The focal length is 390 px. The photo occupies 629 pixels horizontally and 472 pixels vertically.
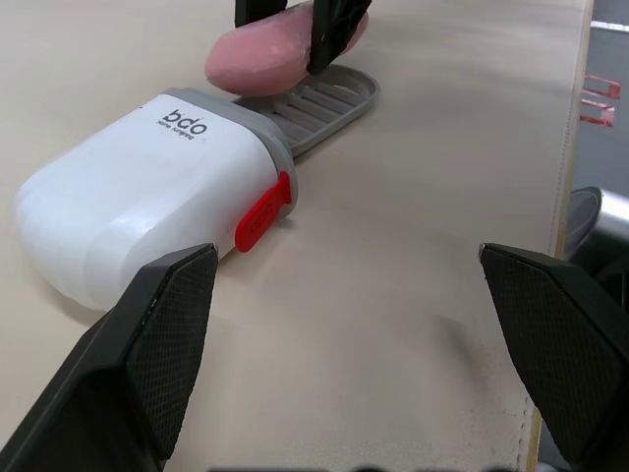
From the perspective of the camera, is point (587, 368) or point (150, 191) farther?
point (150, 191)

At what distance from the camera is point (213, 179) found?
0.118 metres

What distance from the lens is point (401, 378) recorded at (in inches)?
4.07

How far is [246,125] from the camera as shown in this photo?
13.7cm

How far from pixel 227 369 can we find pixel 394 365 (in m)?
0.045

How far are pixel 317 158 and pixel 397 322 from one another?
8.7 centimetres

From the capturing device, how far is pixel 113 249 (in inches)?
3.93

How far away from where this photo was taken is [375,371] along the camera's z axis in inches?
4.12

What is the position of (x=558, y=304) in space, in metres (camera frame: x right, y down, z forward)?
(0.045, 0.013, 0.071)

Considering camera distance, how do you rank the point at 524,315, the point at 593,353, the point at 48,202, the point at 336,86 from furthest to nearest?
the point at 336,86
the point at 48,202
the point at 524,315
the point at 593,353

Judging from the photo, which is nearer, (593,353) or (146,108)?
(593,353)

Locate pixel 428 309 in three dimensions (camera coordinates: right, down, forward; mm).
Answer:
(34, 23, 118)

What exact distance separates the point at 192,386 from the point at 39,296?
0.071 metres

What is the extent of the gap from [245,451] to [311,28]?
16.7 centimetres

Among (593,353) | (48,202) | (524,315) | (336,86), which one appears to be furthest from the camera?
(336,86)

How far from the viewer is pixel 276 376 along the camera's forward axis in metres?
0.102

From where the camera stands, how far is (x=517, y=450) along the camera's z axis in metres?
0.091

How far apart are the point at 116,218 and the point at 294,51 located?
0.110 metres

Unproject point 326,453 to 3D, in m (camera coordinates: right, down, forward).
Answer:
(0.003, 0.052, 0.090)

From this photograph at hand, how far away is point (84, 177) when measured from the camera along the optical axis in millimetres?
116

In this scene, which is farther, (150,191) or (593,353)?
(150,191)

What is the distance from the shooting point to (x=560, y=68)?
248mm

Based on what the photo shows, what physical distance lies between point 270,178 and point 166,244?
0.147 feet
